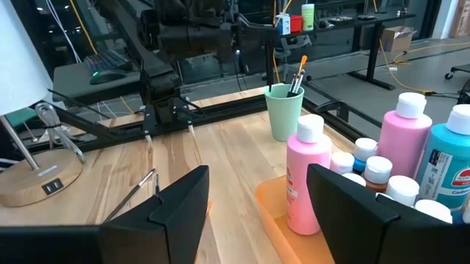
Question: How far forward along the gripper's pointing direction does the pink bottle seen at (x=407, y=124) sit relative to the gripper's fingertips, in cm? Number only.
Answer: 16.4

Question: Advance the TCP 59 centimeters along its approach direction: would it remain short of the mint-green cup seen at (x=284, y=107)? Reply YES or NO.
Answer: NO.

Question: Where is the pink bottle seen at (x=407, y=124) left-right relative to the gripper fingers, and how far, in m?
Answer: 0.183 right

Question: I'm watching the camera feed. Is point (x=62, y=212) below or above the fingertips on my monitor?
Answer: Below.

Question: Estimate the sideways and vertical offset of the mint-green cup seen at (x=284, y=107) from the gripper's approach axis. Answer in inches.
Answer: 3.1 right, 2.6 down

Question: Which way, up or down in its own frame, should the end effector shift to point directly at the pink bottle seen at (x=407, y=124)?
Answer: down

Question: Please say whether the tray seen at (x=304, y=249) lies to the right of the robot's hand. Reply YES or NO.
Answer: YES.

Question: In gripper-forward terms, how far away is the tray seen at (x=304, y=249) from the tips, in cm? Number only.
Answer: 13.4

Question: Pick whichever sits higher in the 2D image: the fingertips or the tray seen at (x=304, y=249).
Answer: The fingertips.

